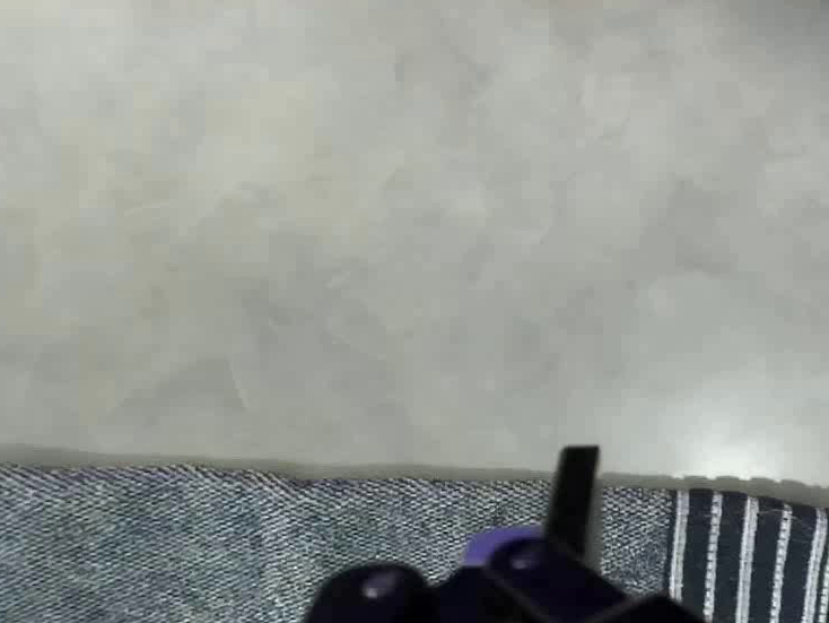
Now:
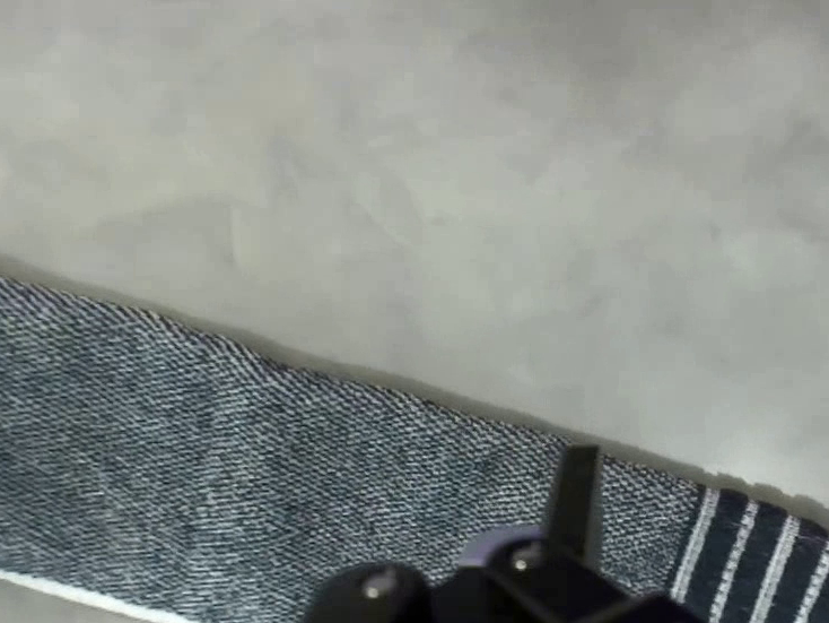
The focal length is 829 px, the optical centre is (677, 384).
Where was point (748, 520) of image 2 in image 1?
[716, 509]
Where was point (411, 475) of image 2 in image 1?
[437, 542]
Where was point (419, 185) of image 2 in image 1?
[380, 309]
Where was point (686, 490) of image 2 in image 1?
[661, 498]
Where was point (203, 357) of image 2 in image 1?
[241, 492]
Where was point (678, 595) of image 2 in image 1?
[675, 582]
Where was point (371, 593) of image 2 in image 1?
on the gripper
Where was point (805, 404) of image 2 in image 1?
[741, 404]
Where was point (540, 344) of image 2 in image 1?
[513, 410]
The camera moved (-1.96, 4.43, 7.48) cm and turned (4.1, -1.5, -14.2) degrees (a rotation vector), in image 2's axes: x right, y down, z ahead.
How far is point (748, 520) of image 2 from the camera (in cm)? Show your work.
In image 1: (716, 509)
Lens distortion: small
With the camera's turn undone = (716, 509) rotated by (-4.1, 1.5, 14.2) degrees = (699, 579)
Parallax in y = 579 − 520 = 59 px
Pixels from centre = 579 − 384 = 195 px
Depth = (focal length × move down − pixels from centre × move ahead) / parallax = (829 × 4.43 − 195 × 7.48) / 59 = (3672.47 − 1458.6) / 59 = 2213.87 / 59 = 37.5 cm
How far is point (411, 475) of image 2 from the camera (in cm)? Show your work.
In image 1: (437, 542)
Lens distortion: small
With the camera's turn undone = (437, 542) rotated by (-4.1, 1.5, 14.2) degrees = (418, 540)
Parallax in y = 540 − 475 = 65 px
Pixels from centre = 540 − 384 = 156 px
Depth = (focal length × move down − pixels from centre × move ahead) / parallax = (829 × 4.43 − 156 × 7.48) / 65 = (3672.47 − 1166.88) / 65 = 2505.59 / 65 = 38.5 cm
